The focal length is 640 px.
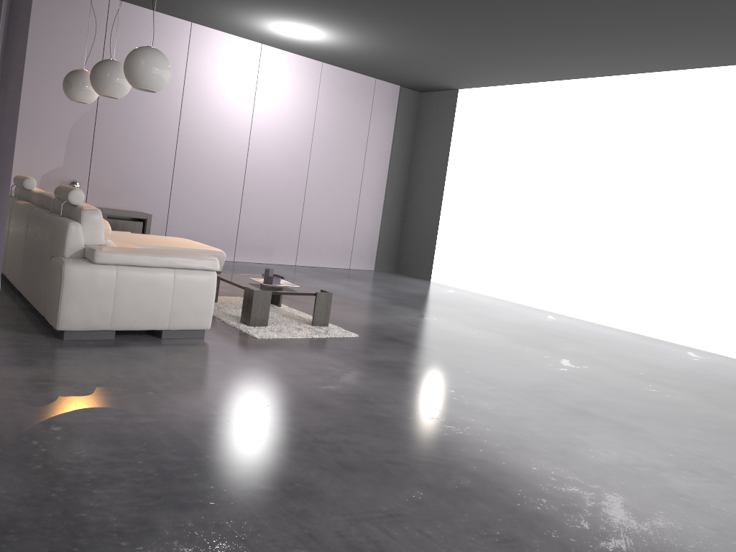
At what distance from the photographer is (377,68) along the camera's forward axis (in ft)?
30.1

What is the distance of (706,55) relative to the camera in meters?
6.47

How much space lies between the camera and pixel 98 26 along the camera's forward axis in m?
7.38

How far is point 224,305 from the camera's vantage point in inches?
210

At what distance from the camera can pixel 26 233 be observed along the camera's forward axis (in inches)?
173

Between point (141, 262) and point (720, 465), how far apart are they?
3.27m

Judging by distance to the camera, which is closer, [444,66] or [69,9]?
[69,9]

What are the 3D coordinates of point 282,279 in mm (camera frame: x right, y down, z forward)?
(-709, 295, 5297)

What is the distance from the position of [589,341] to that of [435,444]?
13.0ft

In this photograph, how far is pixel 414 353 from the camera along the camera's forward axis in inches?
179

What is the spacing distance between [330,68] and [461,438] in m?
7.39

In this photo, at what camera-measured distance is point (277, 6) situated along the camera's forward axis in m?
6.86

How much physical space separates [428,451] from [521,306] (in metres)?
5.89

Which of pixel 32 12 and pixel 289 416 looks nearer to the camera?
pixel 289 416

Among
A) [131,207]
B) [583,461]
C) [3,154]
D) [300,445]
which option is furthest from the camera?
[131,207]

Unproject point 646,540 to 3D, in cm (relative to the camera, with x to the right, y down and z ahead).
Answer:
(94, 100, 215)

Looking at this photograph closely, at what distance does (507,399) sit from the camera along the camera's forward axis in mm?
3694

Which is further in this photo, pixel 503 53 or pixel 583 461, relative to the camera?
pixel 503 53

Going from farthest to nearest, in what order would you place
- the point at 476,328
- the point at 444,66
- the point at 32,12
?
the point at 444,66
the point at 32,12
the point at 476,328

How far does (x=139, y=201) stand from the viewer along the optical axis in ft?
26.0

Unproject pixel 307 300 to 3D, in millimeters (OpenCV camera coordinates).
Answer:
(-594, 556, 6296)

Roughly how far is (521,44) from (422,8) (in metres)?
1.35

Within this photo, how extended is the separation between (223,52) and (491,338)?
5227mm
